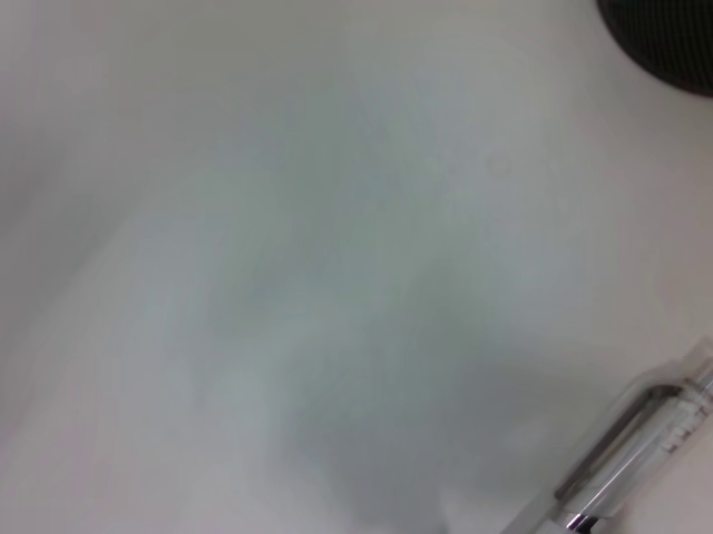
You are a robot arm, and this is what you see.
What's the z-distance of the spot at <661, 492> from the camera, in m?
Its depth is about 0.187 m.

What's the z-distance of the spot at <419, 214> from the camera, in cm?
Depth: 19.8 cm.

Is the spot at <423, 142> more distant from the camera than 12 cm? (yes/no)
yes

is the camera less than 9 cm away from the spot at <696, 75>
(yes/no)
no

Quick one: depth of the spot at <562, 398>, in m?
The spot at <562, 398> sits about 0.191 m away.

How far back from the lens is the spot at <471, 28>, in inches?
Approximately 7.8 in.

